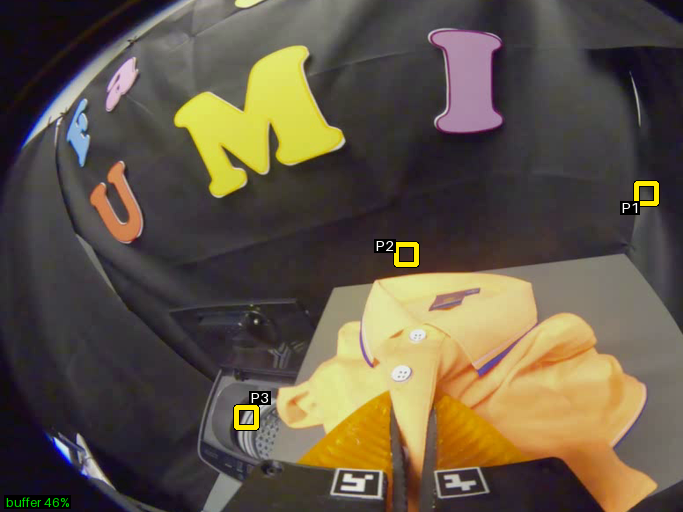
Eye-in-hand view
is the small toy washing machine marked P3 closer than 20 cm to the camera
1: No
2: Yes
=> 1
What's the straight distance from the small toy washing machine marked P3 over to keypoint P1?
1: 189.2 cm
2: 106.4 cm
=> 2
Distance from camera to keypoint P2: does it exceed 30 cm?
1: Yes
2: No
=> 1
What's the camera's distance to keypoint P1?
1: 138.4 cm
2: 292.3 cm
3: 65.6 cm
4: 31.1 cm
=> 4
